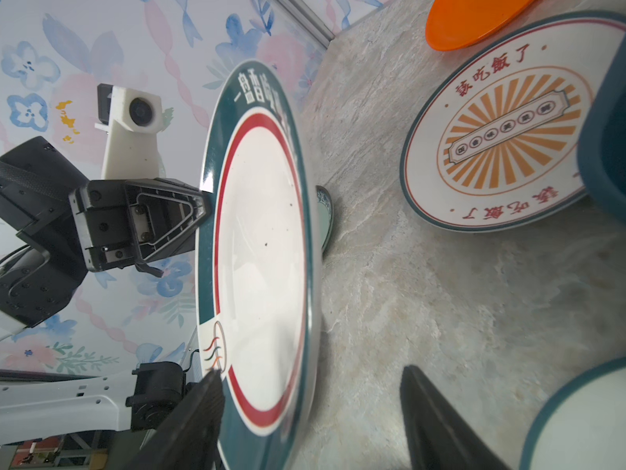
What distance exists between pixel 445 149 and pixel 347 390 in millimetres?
264

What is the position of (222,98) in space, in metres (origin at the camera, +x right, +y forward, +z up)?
(-0.052, 0.151, 0.073)

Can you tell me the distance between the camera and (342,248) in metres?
0.365

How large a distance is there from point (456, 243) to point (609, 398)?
12.8 cm

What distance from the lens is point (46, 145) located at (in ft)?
0.803

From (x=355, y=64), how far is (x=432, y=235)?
1.310 feet

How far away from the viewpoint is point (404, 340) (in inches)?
9.83

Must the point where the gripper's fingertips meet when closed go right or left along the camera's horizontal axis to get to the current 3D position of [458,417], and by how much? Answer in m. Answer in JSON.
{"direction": "right", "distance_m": 0.037}

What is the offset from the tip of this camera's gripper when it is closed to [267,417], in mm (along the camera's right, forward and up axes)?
(-20, 21, -25)

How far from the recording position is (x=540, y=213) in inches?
7.31

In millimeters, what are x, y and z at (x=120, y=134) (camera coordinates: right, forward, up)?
(-164, 223, 80)

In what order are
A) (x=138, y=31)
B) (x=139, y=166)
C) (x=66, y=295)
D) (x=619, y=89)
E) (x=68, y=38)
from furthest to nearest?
(x=138, y=31) > (x=68, y=38) > (x=66, y=295) > (x=139, y=166) > (x=619, y=89)

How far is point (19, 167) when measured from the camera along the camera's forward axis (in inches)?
8.87

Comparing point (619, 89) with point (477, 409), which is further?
point (477, 409)

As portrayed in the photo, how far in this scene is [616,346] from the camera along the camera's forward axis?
0.494 ft

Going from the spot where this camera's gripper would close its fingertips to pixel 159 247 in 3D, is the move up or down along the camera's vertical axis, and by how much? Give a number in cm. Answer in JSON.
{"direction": "up", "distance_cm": 4.1}

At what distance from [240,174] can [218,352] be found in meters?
0.113

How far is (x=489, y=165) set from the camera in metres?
0.240

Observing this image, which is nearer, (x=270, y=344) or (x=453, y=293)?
(x=270, y=344)

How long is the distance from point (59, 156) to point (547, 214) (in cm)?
41.6

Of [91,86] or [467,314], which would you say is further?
[91,86]

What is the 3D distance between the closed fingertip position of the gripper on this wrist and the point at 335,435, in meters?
0.231

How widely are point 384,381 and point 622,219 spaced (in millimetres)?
205

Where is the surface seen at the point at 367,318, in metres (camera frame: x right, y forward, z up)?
(0.060, 0.293, -0.086)

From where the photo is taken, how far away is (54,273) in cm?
26.3

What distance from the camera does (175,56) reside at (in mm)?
579

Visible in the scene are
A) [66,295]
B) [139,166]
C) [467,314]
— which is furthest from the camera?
[66,295]
